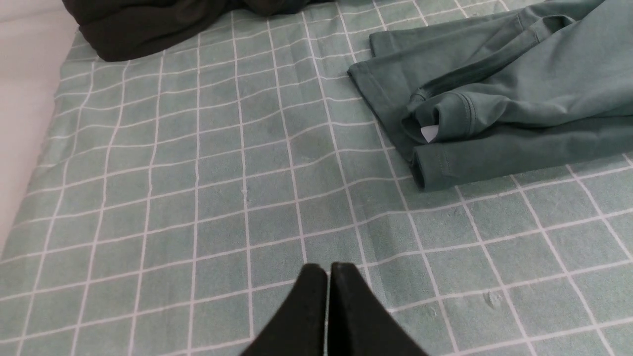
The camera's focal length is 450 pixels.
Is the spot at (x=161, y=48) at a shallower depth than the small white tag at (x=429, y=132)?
no
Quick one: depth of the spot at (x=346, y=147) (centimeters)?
roughly 43 centimeters
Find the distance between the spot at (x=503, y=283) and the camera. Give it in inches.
roughly 13 inches
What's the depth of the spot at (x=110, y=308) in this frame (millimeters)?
roughly 366 millimeters
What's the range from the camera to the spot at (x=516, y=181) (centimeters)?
roughly 38 centimeters
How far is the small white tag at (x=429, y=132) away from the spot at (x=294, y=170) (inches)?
roughly 5 inches
